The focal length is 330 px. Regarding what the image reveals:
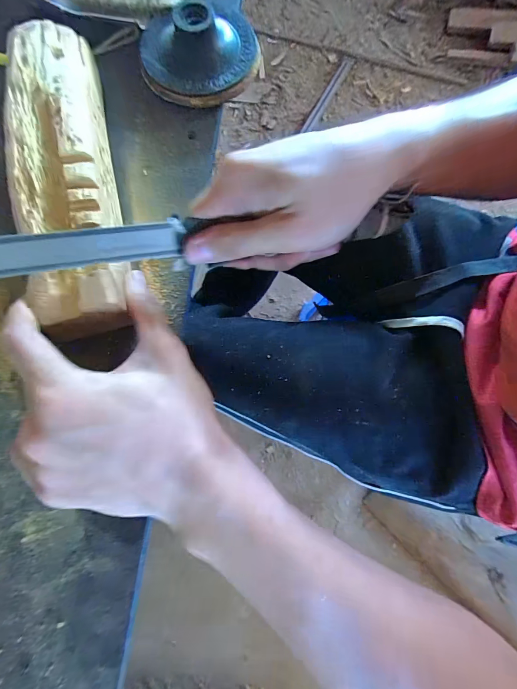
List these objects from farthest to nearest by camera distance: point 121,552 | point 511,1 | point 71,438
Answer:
point 511,1 > point 121,552 > point 71,438

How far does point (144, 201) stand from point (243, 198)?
0.096 meters

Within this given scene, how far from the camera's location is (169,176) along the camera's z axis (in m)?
0.241

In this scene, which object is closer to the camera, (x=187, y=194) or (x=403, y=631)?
(x=403, y=631)

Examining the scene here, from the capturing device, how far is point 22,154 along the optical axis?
0.194 m

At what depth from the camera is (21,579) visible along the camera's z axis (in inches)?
7.59

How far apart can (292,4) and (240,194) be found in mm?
1559

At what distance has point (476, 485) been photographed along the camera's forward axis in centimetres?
34.1

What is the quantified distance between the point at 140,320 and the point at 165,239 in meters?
0.049

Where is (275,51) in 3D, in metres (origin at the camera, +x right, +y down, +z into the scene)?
(0.061, -1.070, 1.178)

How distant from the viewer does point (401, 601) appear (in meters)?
0.182

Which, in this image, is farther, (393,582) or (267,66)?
(267,66)

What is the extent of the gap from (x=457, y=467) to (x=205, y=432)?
29.8cm

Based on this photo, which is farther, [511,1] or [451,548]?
[511,1]

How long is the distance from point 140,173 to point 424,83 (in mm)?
1364

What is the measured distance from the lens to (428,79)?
3.723ft

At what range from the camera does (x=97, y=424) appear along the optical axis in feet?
0.496

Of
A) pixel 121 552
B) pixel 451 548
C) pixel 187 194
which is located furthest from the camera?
pixel 451 548

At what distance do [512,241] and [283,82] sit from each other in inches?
44.52

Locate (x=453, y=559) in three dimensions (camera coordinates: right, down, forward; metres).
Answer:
(0.487, 0.536, 0.834)

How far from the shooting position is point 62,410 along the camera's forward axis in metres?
0.148

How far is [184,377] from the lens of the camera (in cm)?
18.0

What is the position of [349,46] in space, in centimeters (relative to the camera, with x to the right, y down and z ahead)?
(32.9, -108.1, 117.1)
